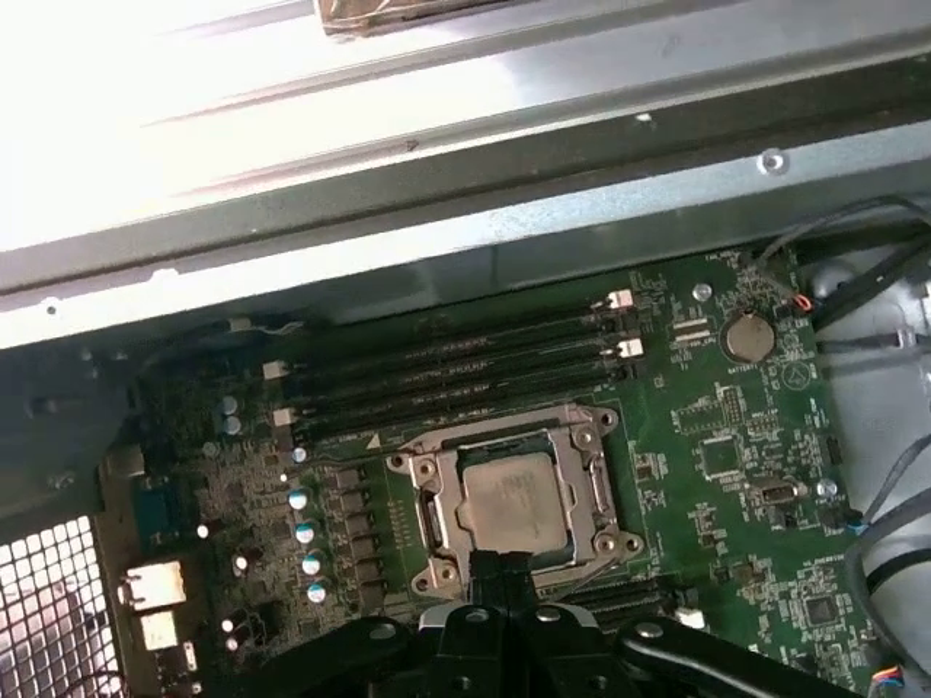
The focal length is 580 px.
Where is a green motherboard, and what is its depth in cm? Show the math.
Position in the image: (338, 464)
Endpoints: (204, 569), (839, 463)
Span in pixels = sqrt((839 - 204)^2 + (569 - 463)^2) = 644 px
Actual span ≈ 27.9 cm
Distance from the camera = focal length * actual span / span in pixels = 580 * 27.9 / 644 = 25.1 cm
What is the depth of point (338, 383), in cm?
25.6
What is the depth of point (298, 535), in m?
0.25
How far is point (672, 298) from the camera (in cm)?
25.3
